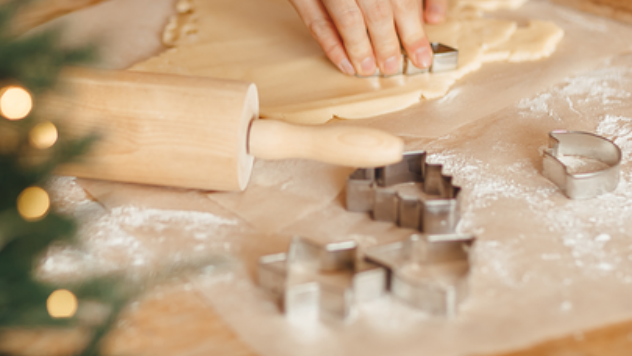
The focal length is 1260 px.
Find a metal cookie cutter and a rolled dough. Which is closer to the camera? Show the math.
Metal cookie cutter: pixel (320, 280), depth ≈ 64.9 cm
Rolled dough: pixel (295, 63), depth ≈ 86.8 cm
Comparison: 64.9 < 86.8
Answer: metal cookie cutter
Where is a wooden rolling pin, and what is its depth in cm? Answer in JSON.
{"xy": [184, 133], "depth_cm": 69.9}
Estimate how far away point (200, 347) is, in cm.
62.7
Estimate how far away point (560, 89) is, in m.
0.838
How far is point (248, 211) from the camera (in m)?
0.719
